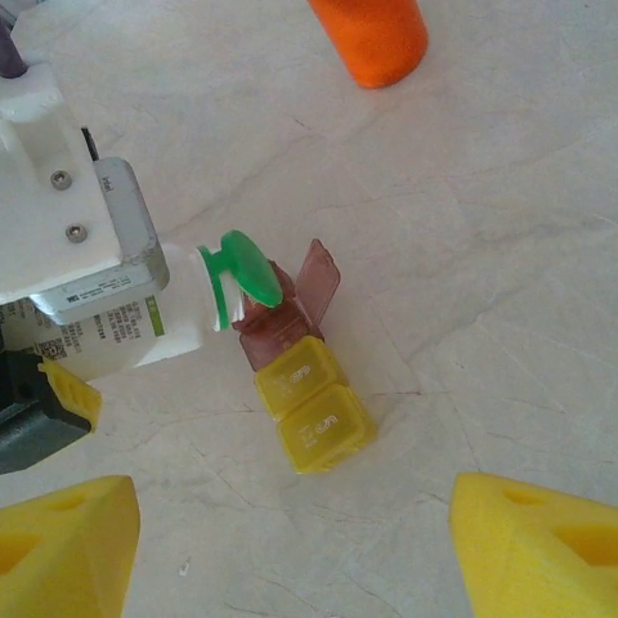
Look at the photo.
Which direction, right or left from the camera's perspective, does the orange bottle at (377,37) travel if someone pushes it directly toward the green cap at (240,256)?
left
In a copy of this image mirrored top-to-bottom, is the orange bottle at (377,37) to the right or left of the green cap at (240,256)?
right
